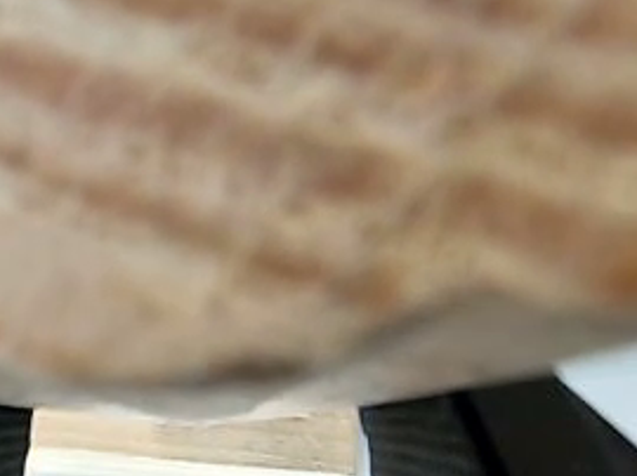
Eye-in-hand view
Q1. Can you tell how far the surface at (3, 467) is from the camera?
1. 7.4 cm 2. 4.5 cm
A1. 1

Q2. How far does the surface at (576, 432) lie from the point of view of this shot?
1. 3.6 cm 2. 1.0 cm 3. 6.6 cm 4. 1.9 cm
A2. 3

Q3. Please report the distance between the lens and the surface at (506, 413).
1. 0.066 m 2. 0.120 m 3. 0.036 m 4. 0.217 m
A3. 1

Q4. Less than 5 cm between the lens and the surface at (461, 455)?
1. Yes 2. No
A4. 2

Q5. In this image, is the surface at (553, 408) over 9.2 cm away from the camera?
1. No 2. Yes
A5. 1

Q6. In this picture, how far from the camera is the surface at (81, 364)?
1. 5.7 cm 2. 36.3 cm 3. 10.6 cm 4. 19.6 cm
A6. 1

